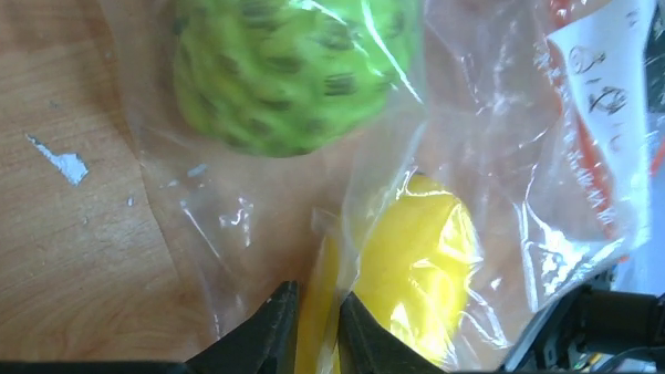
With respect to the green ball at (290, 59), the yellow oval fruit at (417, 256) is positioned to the right in the frame.
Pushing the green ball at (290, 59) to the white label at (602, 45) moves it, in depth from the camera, farther
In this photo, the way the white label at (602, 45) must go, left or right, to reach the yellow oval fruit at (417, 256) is left.
